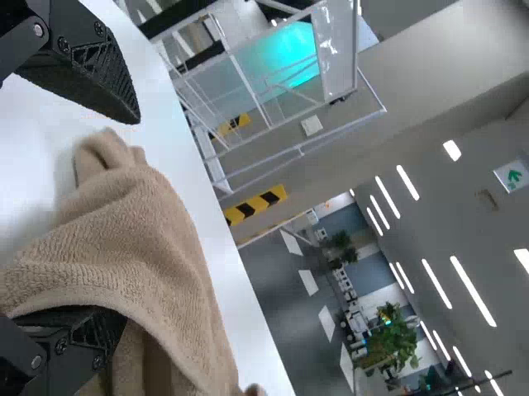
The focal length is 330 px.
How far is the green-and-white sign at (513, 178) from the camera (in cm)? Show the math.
Real span ≈ 22.3 cm
Endpoints: (507, 163), (518, 188)
Span in pixels = √((518 − 507)² + (188 − 163)²) = 27 px
Depth = focal length × real span / span in pixels = 330 × 22.3 / 27 = 272.6 cm
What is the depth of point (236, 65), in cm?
128.1
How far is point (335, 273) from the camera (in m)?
12.50
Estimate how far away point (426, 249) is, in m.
7.36
